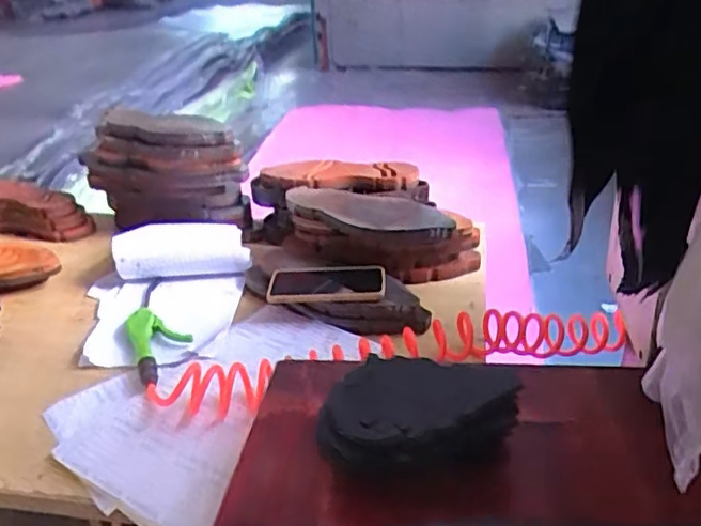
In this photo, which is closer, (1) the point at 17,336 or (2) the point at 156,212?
(1) the point at 17,336

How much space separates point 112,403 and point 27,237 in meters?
0.574

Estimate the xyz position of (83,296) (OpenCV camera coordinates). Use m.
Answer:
(-0.418, 0.053, 1.013)

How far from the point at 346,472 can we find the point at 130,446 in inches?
11.31

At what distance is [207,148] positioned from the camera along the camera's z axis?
1028 mm

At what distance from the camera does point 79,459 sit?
0.691m

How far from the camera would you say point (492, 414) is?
1.685 ft

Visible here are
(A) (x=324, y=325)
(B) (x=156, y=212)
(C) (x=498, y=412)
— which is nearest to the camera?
(C) (x=498, y=412)

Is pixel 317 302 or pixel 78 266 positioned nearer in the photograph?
pixel 317 302

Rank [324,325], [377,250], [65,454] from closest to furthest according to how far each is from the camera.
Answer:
[65,454] < [324,325] < [377,250]

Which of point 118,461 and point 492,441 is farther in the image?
point 118,461

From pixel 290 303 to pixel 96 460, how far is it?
0.341 meters

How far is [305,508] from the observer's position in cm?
51.6

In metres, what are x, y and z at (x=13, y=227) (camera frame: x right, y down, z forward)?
(-0.631, -0.067, 1.210)

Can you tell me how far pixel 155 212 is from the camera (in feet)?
3.721

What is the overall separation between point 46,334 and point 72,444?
10.47 inches

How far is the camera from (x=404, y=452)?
0.498 meters

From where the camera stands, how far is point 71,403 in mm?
779

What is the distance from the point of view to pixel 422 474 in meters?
0.506

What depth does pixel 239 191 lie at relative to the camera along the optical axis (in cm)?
114.8

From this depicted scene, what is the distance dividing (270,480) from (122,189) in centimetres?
73.2

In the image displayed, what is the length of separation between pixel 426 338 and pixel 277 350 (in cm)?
20.2

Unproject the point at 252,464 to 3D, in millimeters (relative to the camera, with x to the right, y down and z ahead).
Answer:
(-88, 181, 576)
